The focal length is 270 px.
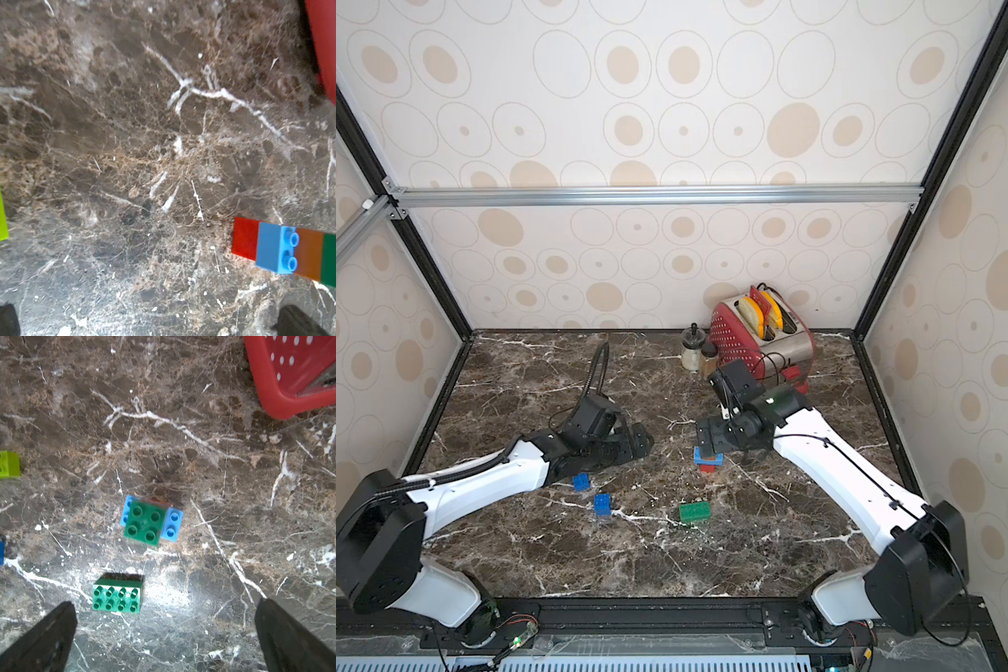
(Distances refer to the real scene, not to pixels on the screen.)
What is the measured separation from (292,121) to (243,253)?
6.09 inches

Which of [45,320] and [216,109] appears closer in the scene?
[45,320]

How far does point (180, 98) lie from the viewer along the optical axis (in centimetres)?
22.2

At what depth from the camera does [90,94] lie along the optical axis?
0.18 m

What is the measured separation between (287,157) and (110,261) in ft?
0.73

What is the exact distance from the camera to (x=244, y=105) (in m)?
0.27

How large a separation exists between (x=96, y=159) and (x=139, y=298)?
0.10 metres

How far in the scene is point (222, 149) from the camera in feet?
0.82

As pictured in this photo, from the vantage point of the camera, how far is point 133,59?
19.8cm

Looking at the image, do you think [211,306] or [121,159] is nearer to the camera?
[121,159]

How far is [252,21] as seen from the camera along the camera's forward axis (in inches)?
10.80

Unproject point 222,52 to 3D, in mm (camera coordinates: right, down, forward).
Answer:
(49, -99, 250)

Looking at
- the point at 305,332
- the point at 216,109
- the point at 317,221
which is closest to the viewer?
the point at 305,332

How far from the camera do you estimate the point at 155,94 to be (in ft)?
0.68

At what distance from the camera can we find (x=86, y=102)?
6.96 inches

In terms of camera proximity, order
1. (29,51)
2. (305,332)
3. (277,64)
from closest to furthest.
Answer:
(305,332) → (29,51) → (277,64)

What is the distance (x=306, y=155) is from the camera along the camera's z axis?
0.33 metres

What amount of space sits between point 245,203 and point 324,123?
0.549ft

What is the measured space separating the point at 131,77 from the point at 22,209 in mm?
114

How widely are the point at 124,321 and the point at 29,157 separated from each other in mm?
127

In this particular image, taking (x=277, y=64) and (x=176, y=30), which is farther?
(x=277, y=64)

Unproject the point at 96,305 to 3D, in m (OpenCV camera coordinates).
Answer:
(-0.049, 0.088, 0.178)

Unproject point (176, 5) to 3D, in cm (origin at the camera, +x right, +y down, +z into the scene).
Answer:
(0.5, -12.5, 22.1)
